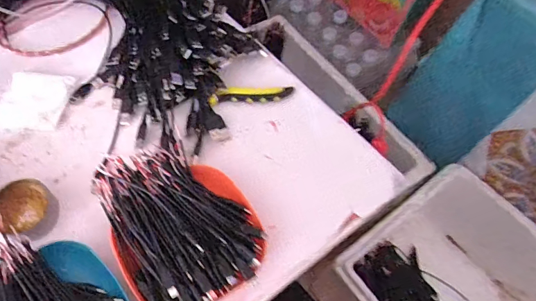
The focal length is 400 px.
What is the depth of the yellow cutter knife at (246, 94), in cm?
49.2
